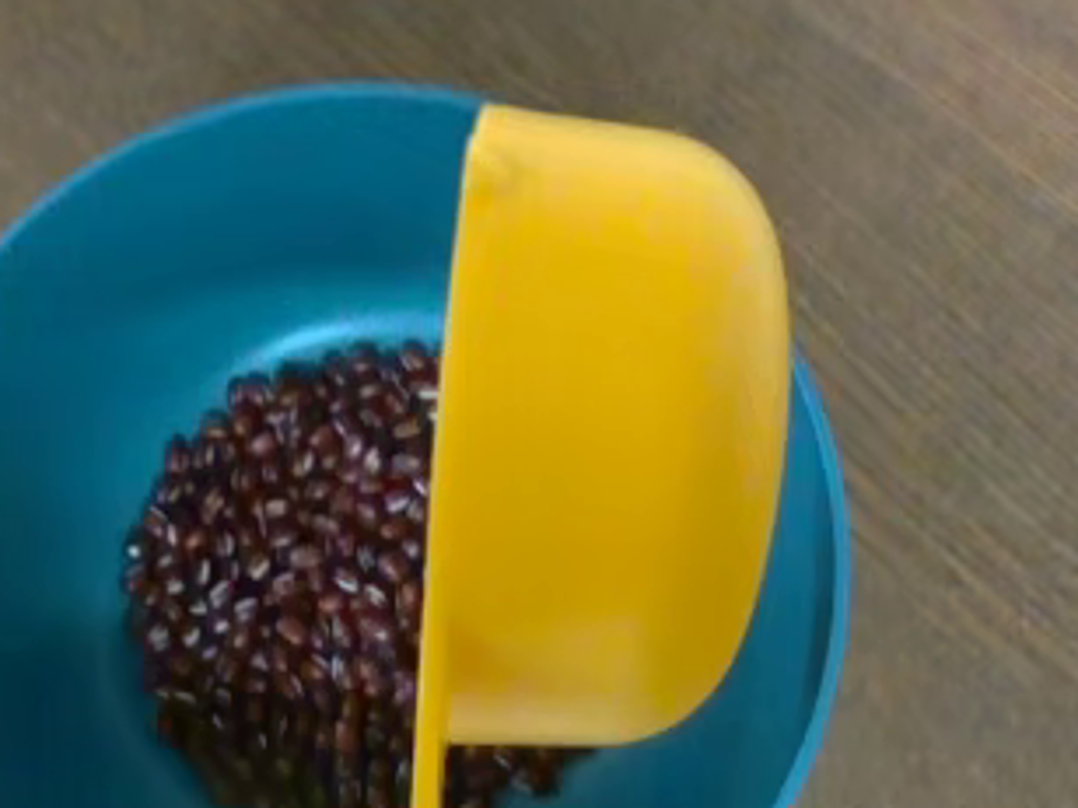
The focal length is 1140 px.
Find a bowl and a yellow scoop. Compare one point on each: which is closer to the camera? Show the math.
Bowl: at (236, 253), depth ≈ 23.5 cm
Yellow scoop: at (610, 397), depth ≈ 9.0 cm
Depths: 9.0 < 23.5
Answer: yellow scoop
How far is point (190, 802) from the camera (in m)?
0.242
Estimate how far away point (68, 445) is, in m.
0.239
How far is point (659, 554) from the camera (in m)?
0.092
